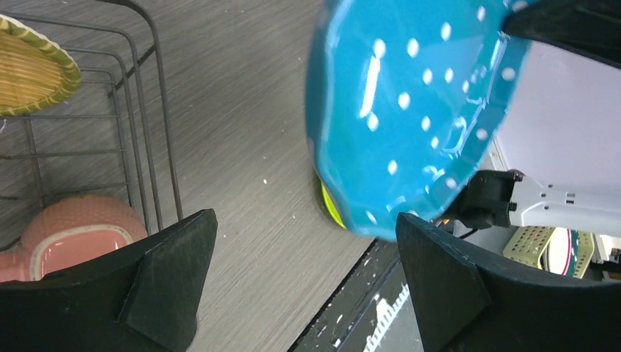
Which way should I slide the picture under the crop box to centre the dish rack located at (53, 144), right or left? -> right
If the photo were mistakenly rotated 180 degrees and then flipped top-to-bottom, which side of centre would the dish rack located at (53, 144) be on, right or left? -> right
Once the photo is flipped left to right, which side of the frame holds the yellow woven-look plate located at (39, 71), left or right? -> right
